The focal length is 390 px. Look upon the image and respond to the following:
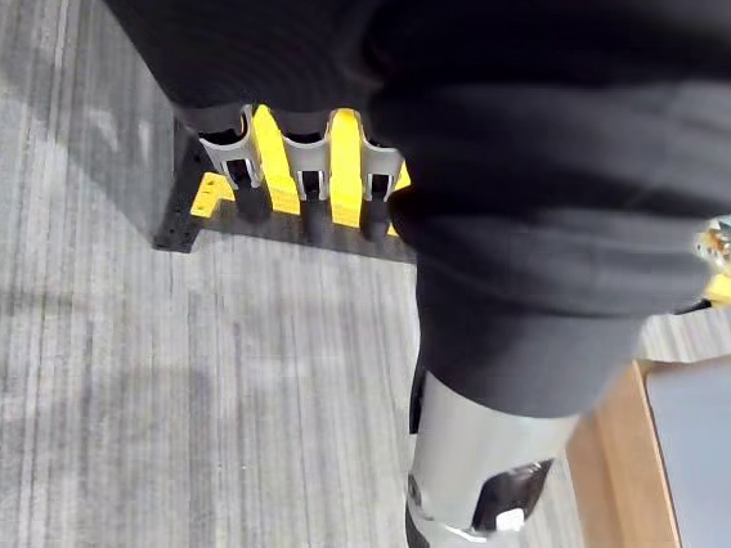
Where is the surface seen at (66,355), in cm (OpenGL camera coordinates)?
(-37.4, -10.4, -51.2)

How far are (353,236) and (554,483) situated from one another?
737 mm

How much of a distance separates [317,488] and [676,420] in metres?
0.807

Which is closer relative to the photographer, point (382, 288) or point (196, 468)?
point (196, 468)

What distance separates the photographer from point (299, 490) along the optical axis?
0.587m

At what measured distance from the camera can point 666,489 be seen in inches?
31.41

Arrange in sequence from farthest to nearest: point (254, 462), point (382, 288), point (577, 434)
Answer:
point (577, 434)
point (382, 288)
point (254, 462)

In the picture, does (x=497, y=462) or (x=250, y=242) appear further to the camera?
(x=250, y=242)

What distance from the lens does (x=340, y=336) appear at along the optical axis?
2.318ft

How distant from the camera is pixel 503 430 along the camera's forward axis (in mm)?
69

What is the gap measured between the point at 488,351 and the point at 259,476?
0.603 m

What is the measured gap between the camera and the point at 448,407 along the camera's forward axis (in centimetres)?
7.5

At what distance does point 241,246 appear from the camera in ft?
2.185

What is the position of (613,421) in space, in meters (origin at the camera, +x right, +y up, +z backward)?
(0.623, -0.372, -0.924)

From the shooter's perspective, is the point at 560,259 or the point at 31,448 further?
the point at 31,448

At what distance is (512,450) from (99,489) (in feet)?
1.915

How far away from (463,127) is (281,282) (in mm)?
652

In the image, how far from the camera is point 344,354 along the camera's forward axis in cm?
69.8

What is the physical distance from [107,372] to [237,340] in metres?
0.164

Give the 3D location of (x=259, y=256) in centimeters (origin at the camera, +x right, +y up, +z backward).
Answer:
(-18.0, 2.7, -67.7)

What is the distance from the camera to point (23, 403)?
1.566 feet

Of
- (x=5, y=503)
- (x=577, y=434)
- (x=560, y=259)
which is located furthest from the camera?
(x=577, y=434)

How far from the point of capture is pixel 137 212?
0.602 meters
